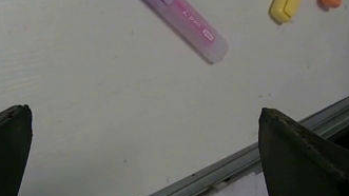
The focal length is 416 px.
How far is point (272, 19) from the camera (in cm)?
41.4
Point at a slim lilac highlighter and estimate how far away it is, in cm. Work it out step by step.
Position in the image: (173, 7)
Opposite edges: (164, 20), (184, 0)
Span in the image = sqrt((184 - 164)^2 + (20 - 0)^2) = 28 px
Physical span ≈ 2.3 cm
Depth = focal length * physical span / span in the image = 416 * 2.3 / 28 = 34.2 cm
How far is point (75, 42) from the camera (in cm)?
30.2
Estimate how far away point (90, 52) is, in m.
0.308
